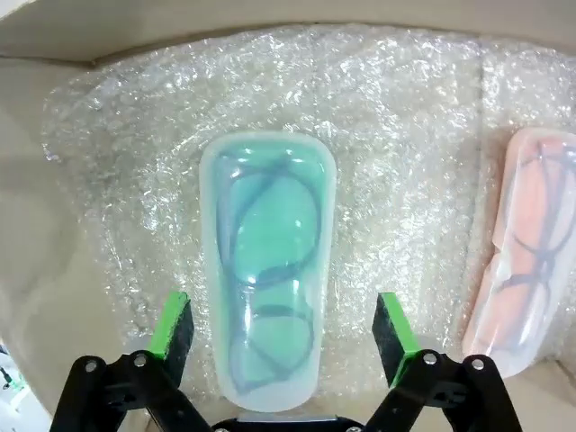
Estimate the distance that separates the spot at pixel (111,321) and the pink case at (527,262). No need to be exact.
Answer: Approximately 25 cm.
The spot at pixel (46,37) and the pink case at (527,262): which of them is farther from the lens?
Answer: The pink case at (527,262).
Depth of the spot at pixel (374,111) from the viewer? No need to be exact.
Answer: Approximately 14 cm.
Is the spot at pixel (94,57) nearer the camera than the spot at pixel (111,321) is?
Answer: Yes.
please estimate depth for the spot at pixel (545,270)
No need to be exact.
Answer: Approximately 15 cm.
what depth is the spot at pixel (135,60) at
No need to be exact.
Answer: Approximately 13 cm.
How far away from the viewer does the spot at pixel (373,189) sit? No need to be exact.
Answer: Approximately 16 cm.
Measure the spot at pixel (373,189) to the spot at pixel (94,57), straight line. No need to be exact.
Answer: Approximately 16 cm.
